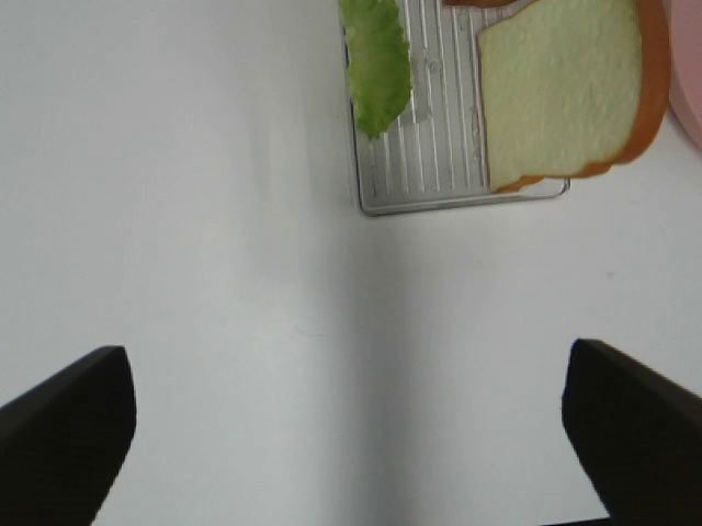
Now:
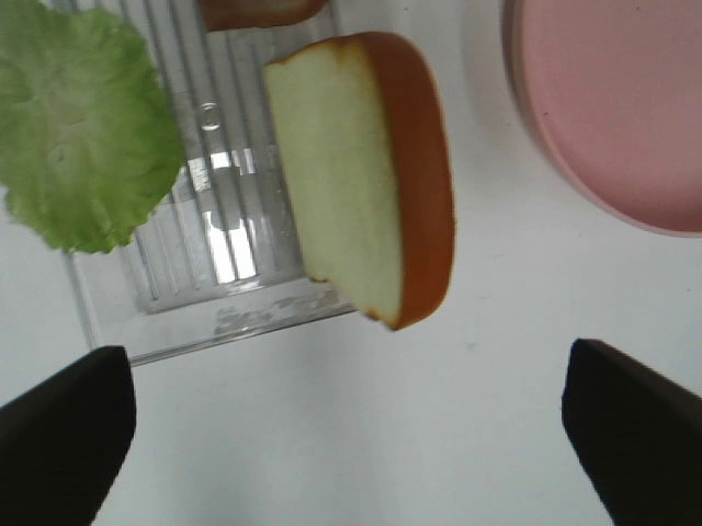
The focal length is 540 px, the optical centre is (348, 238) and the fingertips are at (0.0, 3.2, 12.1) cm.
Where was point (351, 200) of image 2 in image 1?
[579, 83]
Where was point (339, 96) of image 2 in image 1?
[580, 11]
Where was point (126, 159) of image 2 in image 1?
[378, 85]
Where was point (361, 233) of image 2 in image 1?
[592, 103]
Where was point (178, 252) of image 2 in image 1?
[395, 164]
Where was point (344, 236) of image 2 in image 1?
[567, 118]
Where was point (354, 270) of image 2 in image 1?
[574, 139]
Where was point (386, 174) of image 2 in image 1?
[630, 39]
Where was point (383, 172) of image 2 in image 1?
[627, 39]
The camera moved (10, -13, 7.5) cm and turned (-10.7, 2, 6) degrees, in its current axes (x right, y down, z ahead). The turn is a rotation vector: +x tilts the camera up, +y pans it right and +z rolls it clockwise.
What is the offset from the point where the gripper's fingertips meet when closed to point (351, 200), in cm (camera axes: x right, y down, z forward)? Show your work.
Same point in image 1: (579, 83)
Lens distortion: small
Without the rotation = (579, 83) rotated by (10.7, -2, -6) degrees = (550, -55)
Shift in y = -55 - 200 = -255 px
Pixels from centre = -55 - 238 = -293 px
Depth = (focal length * move down - pixels from centre * move ahead) / shift = (540 * (-13) - (-293) * 7.5) / (-255) = (-7020 - (-2197.5)) / (-255) = -4822.5 / (-255) = 18.9 cm
Right of the camera = (x - centre x) * depth / focal length = (351 - 348) * 18.9 / 540 = 0.1 cm
Down from the camera = (y - centre y) * depth / focal length = (200 - 238) * 18.9 / 540 = -1.3 cm
From the fingertips = (right, down, depth) - fingertips = (0.1, -1.3, 18.9) - (0.0, 3.2, 12.1) = (0.1, -4.5, 6.8) cm
Between the fingers? no
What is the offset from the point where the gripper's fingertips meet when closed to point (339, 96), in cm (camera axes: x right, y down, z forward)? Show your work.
Same point in image 1: (580, 11)
Lens distortion: small
Without the rotation = (580, 11) rotated by (10.7, -2, -6) degrees = (549, -140)
Shift in y = -140 - 96 = -236 px
Pixels from centre = -140 - 238 = -378 px
Depth = (focal length * move down - pixels from centre * move ahead) / shift = (540 * (-13) - (-378) * 7.5) / (-236) = (-7020 - (-2835)) / (-236) = -4185 / (-236) = 17.7 cm
Right of the camera = (x - centre x) * depth / focal length = (339 - 348) * 17.7 / 540 = -0.3 cm
Down from the camera = (y - centre y) * depth / focal length = (96 - 238) * 17.7 / 540 = -4.7 cm
From the fingertips = (right, down, depth) - fingertips = (-0.3, -4.7, 17.7) - (0.0, 3.2, 12.1) = (-0.3, -7.9, 5.6) cm
Between the fingers? no
